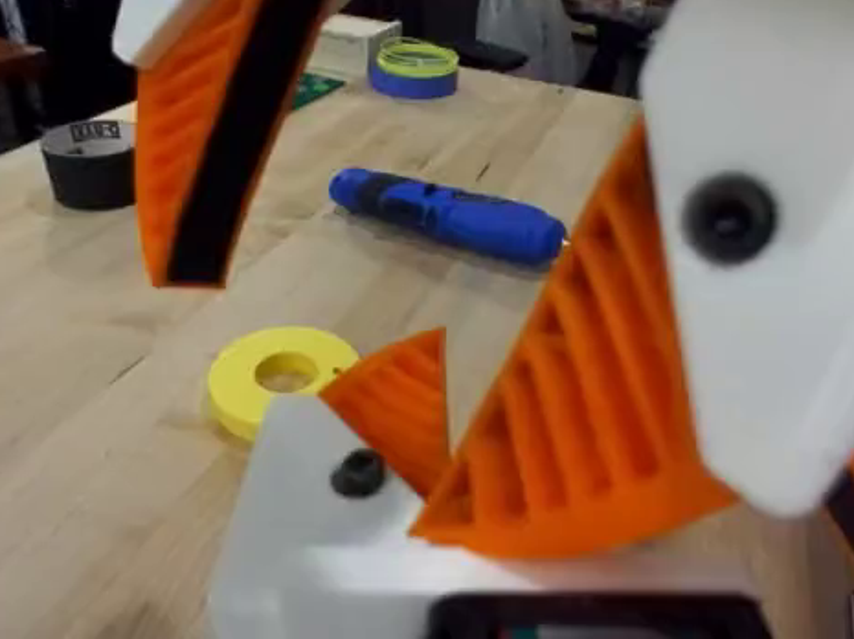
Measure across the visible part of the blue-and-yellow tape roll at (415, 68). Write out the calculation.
True span ≈ 11.4 cm
Edges: (369, 63), (457, 74)
Span in the image = √((457 - 369)² + (74 - 63)²) = 89 px
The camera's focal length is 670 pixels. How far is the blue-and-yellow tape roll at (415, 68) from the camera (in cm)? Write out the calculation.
Depth = focal length × true span / span in the image = 670 × 11.4 / 89 = 85.8 cm
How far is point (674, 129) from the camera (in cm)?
8.8
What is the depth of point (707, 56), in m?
0.09
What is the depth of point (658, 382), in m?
0.10
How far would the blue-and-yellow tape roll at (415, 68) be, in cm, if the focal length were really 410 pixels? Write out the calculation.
Depth = focal length × true span / span in the image = 410 × 11.4 / 89 = 52.5 cm
